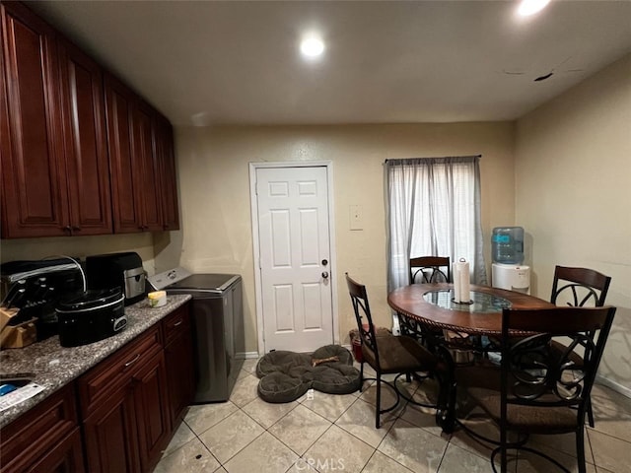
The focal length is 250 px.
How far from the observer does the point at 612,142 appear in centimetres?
186

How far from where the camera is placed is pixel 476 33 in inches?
57.1

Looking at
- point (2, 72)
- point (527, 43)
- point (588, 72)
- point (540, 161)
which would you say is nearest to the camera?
point (2, 72)

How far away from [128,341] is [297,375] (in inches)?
56.8

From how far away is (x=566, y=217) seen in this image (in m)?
2.24

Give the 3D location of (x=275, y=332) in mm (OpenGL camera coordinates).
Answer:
(-435, -1046, -2719)

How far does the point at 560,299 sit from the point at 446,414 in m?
1.65

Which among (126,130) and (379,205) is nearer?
(126,130)

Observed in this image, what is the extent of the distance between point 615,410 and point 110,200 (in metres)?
3.70

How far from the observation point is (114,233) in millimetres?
1628

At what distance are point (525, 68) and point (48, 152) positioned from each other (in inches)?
118

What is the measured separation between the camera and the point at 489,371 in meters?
1.51

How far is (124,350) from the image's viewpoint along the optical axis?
48.6 inches

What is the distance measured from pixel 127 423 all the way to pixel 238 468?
675 millimetres

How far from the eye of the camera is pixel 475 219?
2695 millimetres

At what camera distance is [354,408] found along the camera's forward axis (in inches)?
73.9

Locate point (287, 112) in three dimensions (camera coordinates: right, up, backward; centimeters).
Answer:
(-26, 117, -235)

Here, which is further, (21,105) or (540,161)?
(540,161)

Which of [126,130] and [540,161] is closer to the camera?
[126,130]

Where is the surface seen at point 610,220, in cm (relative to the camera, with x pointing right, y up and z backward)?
(225, 12, -190)

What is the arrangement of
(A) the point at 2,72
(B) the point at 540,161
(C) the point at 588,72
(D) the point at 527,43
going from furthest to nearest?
(B) the point at 540,161, (C) the point at 588,72, (D) the point at 527,43, (A) the point at 2,72

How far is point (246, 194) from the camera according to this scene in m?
2.63

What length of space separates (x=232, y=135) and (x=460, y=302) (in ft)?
8.44
